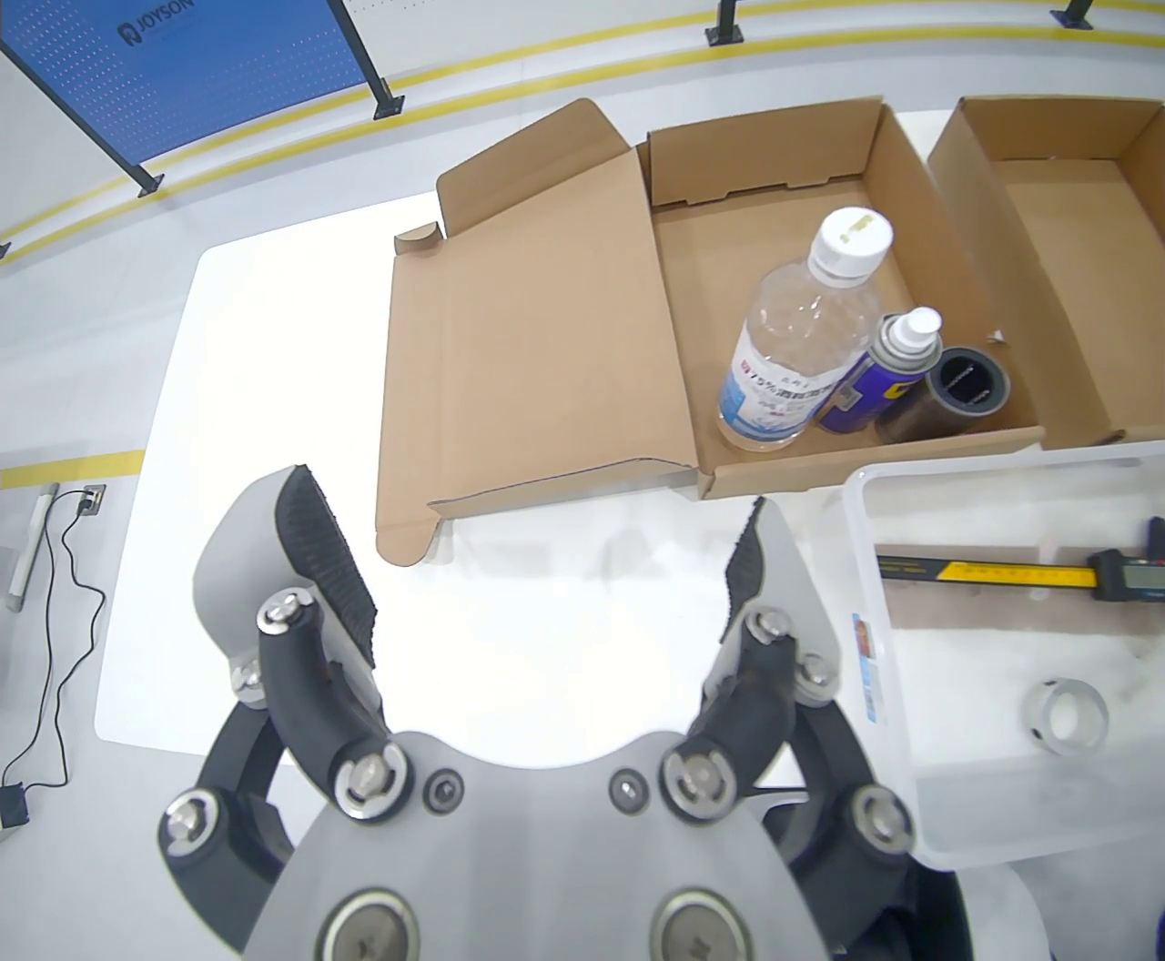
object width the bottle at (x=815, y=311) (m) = 0.06
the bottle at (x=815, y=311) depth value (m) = 0.21
